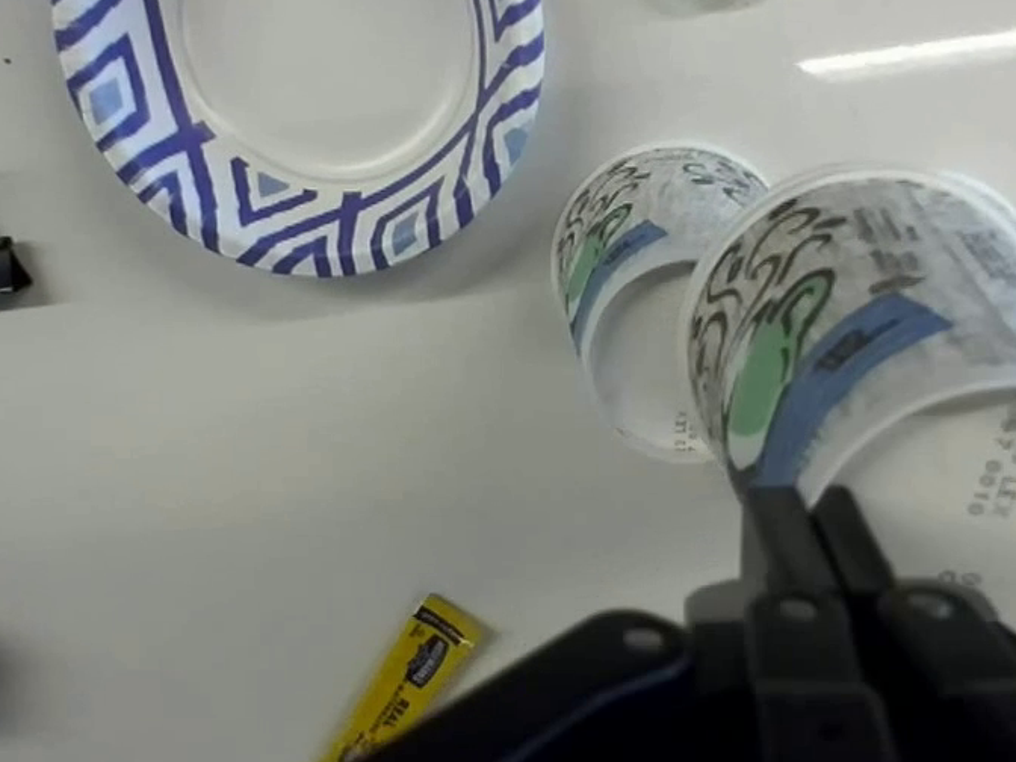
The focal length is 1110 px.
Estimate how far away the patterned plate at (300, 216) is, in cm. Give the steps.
Actual size ≈ 14.8 cm
Edges: (65, 74), (542, 74)
Apparent size = 542 - 65 = 477 px
Distance = focal length · actual size / apparent size = 1110 · 14.8 / 477 = 34.4 cm
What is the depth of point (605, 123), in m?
0.39
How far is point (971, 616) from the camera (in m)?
0.13
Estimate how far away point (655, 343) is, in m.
0.31
